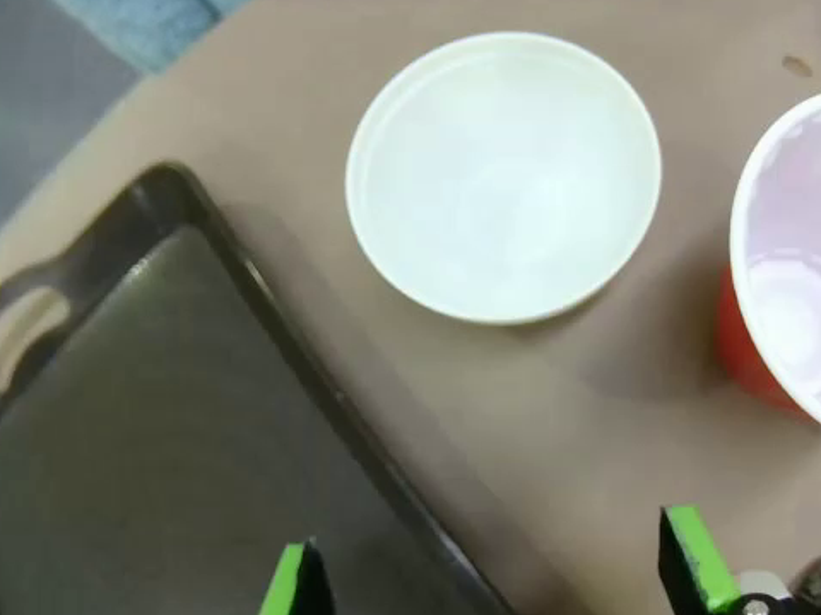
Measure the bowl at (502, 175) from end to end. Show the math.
Real size ~ 11.8 cm
Edge pixels: (368, 109), (638, 245)
Size in the image = sqrt((638 - 368)**2 + (245 - 109)**2) = 302 px
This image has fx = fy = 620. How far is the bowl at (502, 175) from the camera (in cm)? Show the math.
Depth = focal length * real size / size in the image = 620 * 11.8 / 302 = 24.2 cm
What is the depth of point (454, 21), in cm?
28.7
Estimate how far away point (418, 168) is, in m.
0.248
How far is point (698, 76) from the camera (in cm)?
27.5
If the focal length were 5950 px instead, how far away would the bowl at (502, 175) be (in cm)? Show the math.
Depth = focal length * real size / size in the image = 5950 * 11.8 / 302 = 232.5 cm
